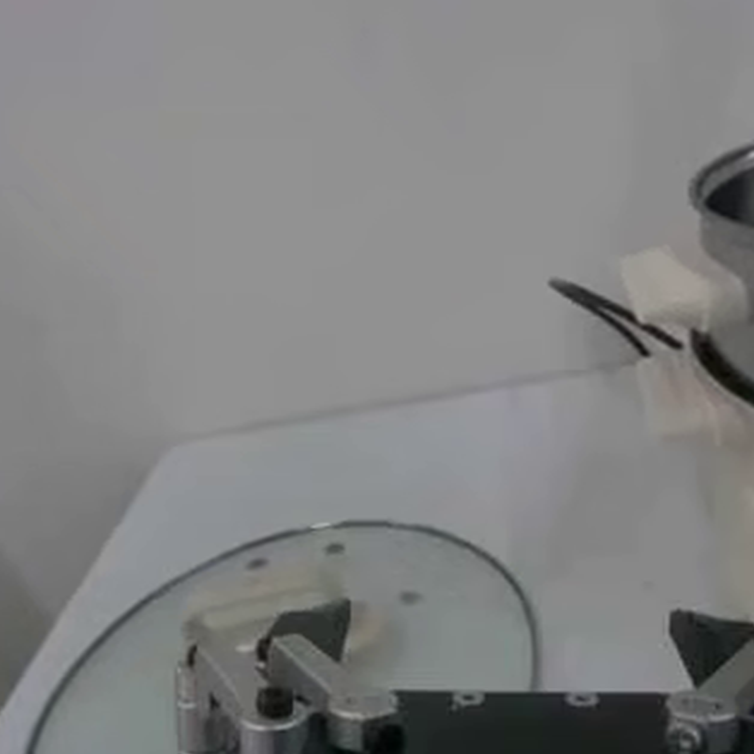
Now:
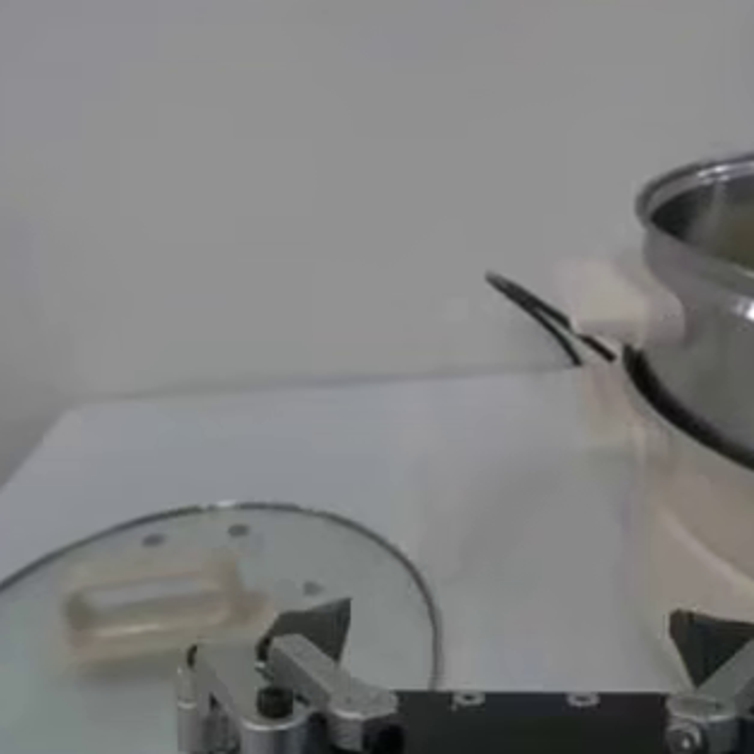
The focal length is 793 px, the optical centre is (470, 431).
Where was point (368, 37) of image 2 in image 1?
[413, 65]
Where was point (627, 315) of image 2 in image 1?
[690, 300]
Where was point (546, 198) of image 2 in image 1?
[600, 197]
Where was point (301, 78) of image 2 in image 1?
[353, 112]
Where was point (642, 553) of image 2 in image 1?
[731, 534]
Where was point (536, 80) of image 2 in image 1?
[579, 84]
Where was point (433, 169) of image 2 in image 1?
[487, 183]
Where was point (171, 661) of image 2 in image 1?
hidden
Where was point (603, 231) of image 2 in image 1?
[661, 223]
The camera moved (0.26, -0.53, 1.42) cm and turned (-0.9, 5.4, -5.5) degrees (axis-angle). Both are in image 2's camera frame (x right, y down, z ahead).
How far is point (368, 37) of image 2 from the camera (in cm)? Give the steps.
Same point in image 1: (413, 65)
Lens distortion: small
With the camera's turn undone = (413, 65) rotated by (0.9, -5.4, 5.5) degrees = (373, 39)
Shift in x = 373 - 368 = 5 px, too small to triangulate
Depth by eye: about 57.6 cm
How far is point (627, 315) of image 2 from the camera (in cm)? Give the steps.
Same point in image 1: (690, 300)
Lens distortion: small
With the camera's turn undone = (690, 300) rotated by (0.9, -5.4, 5.5) degrees = (624, 308)
Shift in y = 308 - 315 = -7 px, too small to triangulate
Depth by eye: about 32.8 cm
